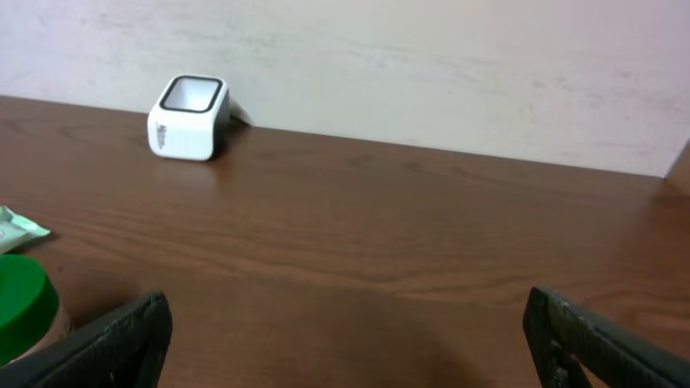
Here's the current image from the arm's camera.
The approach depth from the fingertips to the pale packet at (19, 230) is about 0.20m.
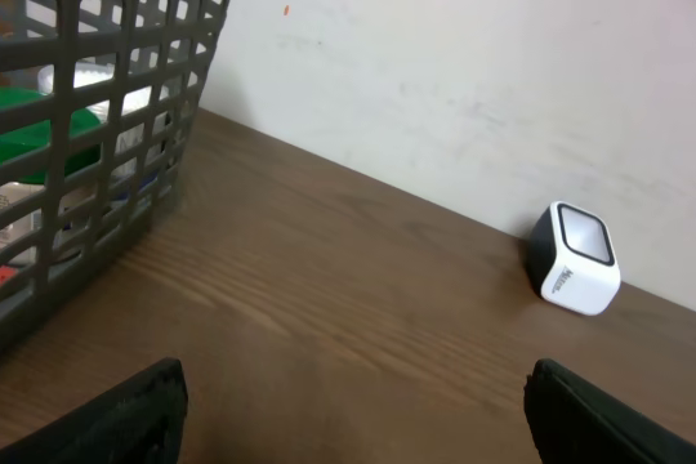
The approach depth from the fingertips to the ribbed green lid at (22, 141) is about 0.13m.
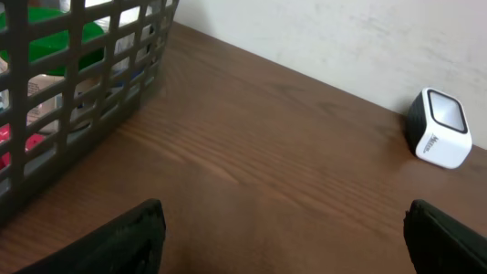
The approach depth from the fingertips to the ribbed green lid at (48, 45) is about 0.13m.
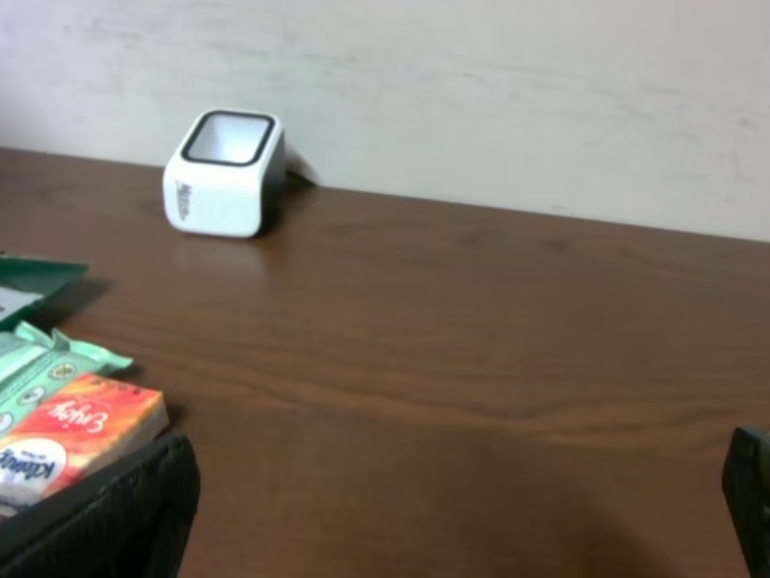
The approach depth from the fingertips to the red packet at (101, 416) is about 0.14m.
